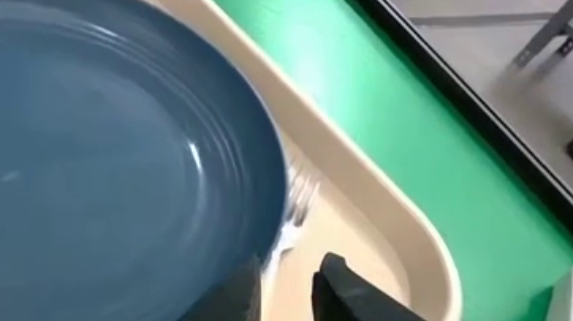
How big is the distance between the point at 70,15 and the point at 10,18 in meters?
0.03

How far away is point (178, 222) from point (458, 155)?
0.28 m

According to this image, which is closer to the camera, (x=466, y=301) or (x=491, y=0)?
(x=466, y=301)

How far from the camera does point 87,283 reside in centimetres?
21.7

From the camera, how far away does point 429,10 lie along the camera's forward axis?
10.194ft

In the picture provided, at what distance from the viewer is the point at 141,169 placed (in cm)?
26.8

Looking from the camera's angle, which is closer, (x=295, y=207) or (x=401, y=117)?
(x=295, y=207)

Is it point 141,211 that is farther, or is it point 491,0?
point 491,0

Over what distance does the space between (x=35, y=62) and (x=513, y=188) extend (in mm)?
383

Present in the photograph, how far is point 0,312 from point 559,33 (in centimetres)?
363.5

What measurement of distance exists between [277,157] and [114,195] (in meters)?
0.09

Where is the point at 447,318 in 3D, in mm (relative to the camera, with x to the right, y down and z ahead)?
(89, 88, 285)

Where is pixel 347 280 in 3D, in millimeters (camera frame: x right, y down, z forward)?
(11, 21, 91)

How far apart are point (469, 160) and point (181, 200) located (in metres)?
0.28

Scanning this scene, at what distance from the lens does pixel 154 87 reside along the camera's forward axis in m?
0.30

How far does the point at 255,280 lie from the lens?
0.09 metres

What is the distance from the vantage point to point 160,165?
27.4 centimetres

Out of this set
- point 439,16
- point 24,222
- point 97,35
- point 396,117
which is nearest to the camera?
point 24,222

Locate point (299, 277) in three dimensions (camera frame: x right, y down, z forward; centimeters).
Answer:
(0.7, 6.6, 28.4)

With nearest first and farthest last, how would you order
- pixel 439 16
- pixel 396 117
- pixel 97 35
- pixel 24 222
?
pixel 24 222
pixel 97 35
pixel 396 117
pixel 439 16

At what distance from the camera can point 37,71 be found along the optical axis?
0.27m

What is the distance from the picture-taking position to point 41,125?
0.840 feet

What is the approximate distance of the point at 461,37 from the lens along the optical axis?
10.071 ft
